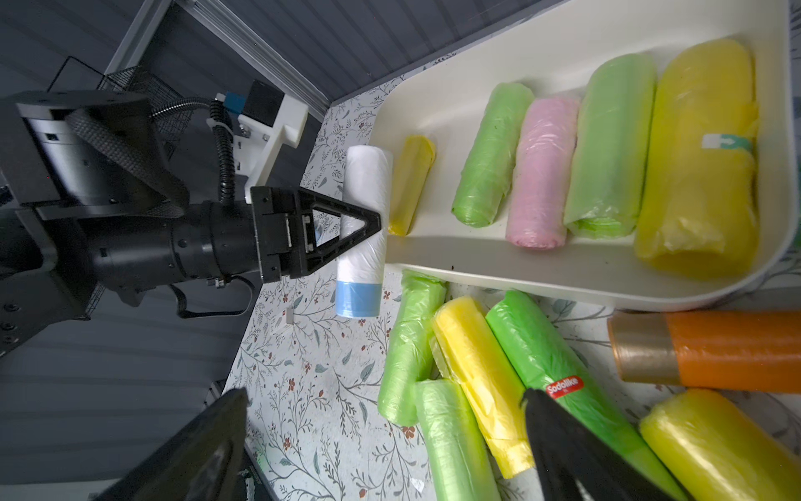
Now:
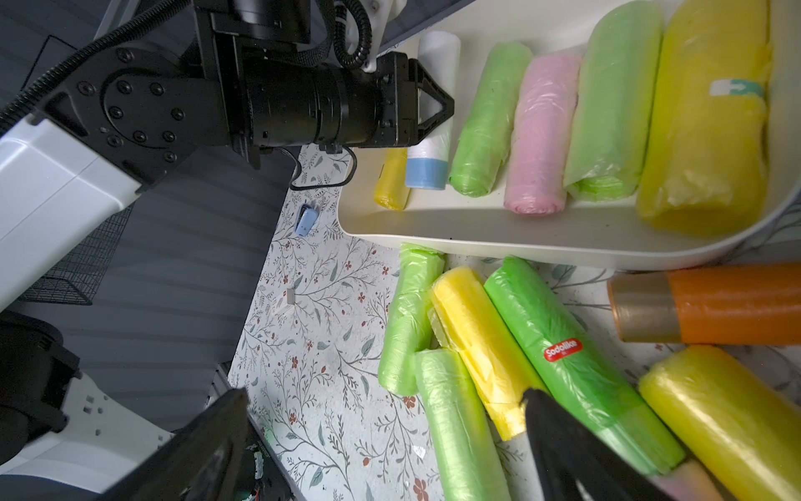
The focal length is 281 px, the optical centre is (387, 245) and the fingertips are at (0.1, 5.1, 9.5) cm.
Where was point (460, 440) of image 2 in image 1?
[461, 476]
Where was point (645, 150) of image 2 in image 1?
[641, 194]
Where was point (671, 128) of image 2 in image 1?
[666, 175]
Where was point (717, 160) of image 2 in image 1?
[710, 210]
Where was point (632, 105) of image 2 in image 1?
[629, 151]
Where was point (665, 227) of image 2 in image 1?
[662, 268]
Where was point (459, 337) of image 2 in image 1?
[461, 368]
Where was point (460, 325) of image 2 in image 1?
[462, 357]
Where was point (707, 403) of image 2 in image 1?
[707, 450]
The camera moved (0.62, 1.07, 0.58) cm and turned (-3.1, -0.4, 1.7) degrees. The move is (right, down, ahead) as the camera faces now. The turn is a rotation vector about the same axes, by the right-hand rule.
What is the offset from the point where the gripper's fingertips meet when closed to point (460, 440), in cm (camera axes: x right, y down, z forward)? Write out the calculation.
In image 1: (461, 476)
Lens distortion: small, but non-square pixels can throw off triangulation
Depth: about 22.2 cm
Right of the camera: about 5.8 cm
Down from the camera: about 14.4 cm
Offset = (right, down, depth) - fingertips = (5.8, 14.4, 22.2) - (0.1, 5.1, 9.5) = (5.7, 9.3, 12.7) cm
Between the fingers? no
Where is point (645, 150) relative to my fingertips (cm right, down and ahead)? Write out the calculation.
In image 1: (641, 194)
Lens distortion: small, but non-square pixels can throw off triangulation
Depth: about 20.7 cm
Right of the camera: about 19.0 cm
Down from the camera: about -6.5 cm
Offset = (right, down, depth) - fingertips = (19.0, -6.5, 20.7) - (0.1, 5.1, 9.5) = (18.9, -11.6, 11.2) cm
Between the fingers? no
